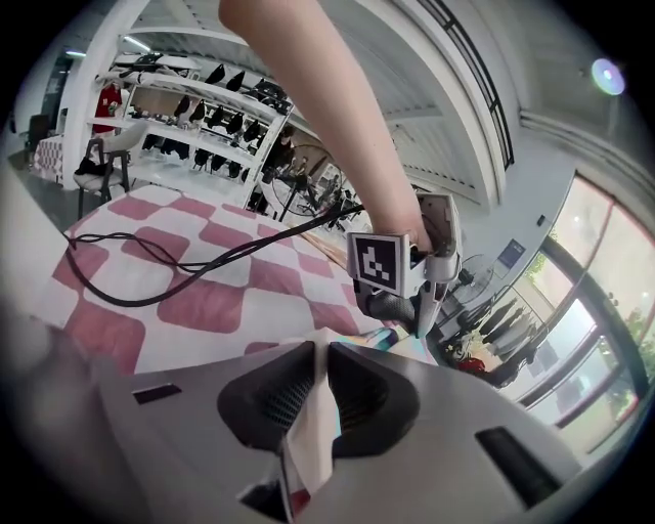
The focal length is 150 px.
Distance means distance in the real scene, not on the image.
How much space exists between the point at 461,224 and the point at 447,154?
51.99 inches

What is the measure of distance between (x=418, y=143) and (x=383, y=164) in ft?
11.79

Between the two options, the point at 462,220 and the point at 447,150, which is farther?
the point at 462,220

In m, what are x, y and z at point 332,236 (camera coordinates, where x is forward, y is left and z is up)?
(4.029, -0.252, 0.808)

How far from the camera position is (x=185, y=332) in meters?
0.10

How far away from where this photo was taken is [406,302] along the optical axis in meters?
0.18

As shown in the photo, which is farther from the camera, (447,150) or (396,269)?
(447,150)

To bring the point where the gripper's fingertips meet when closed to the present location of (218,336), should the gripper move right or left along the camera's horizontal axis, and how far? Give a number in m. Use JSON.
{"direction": "left", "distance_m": 0.089}

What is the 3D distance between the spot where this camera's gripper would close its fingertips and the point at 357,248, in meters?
0.09

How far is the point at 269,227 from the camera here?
0.34 metres

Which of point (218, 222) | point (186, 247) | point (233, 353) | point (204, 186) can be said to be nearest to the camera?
point (233, 353)

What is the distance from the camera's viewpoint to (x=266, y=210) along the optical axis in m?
2.89

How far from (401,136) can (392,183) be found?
3.71 m

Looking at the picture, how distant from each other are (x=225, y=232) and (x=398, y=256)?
0.26m

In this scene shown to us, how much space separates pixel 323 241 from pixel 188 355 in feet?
1.29

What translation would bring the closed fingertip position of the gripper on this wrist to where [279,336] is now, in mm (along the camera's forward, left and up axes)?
(52, 40, -22)

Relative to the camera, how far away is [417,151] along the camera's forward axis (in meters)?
2.54

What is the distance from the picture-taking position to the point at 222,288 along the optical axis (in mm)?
161

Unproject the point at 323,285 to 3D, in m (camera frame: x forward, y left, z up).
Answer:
(0.284, -0.003, -0.032)

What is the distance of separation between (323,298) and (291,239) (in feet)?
0.55

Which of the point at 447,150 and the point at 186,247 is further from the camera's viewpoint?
the point at 447,150

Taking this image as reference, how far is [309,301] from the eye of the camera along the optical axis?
229mm

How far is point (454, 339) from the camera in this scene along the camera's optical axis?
1846 mm

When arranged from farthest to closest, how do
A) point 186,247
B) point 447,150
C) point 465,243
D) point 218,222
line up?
point 465,243, point 447,150, point 218,222, point 186,247

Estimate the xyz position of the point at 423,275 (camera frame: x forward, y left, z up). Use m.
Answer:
(0.137, -0.100, -0.008)

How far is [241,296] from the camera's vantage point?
168 mm

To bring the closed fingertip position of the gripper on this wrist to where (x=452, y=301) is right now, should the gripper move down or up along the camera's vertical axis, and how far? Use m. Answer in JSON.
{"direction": "down", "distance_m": 0.507}
